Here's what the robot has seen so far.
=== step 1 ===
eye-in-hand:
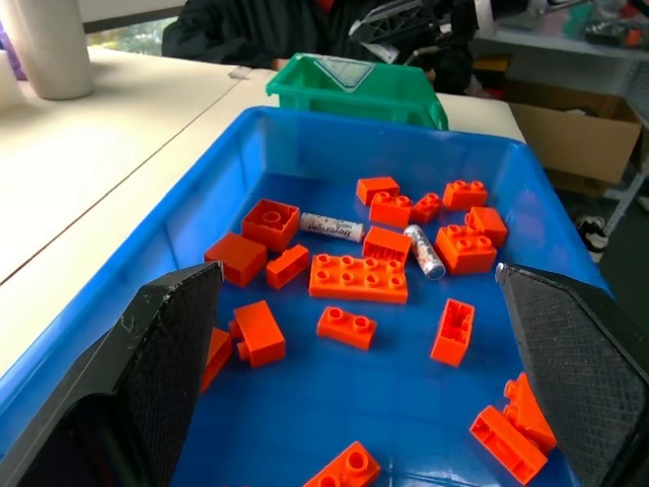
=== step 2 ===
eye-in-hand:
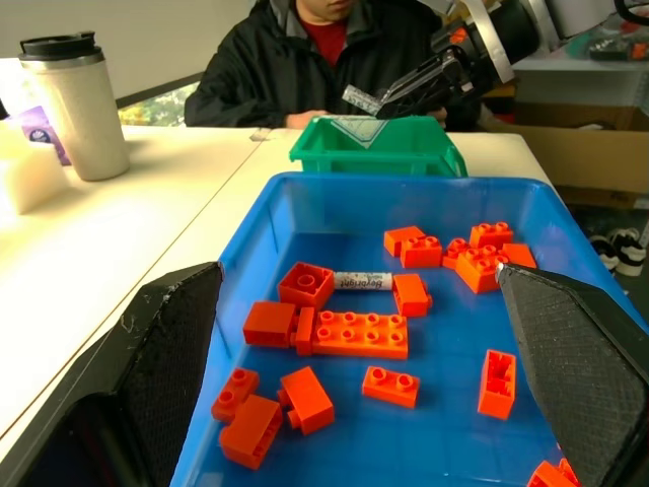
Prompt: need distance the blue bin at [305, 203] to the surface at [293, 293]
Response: 11.5 cm

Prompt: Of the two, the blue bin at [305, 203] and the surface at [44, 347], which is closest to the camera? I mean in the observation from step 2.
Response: the surface at [44, 347]

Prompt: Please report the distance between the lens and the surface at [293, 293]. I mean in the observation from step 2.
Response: 27.5 cm

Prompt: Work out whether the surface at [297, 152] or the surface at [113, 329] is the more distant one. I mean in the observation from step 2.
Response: the surface at [297, 152]

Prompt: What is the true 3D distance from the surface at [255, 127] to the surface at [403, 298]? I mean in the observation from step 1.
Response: 19.1 cm

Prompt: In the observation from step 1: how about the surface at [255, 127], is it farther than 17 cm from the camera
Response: yes

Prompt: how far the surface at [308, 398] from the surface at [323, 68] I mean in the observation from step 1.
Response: 34.8 cm

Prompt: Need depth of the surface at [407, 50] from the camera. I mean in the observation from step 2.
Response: 86.1 cm

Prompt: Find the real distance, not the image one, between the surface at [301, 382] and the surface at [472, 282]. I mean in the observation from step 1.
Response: 13.8 cm

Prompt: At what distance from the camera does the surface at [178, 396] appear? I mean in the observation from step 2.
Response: 7.2 cm

